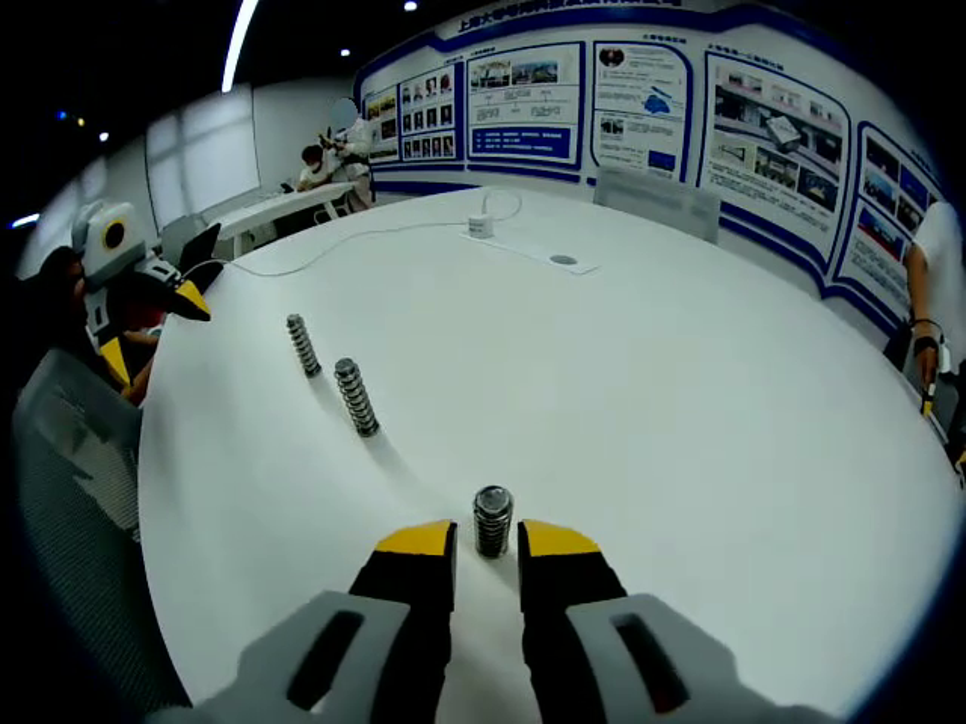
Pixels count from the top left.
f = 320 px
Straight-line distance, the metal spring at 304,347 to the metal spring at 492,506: 20.7cm.
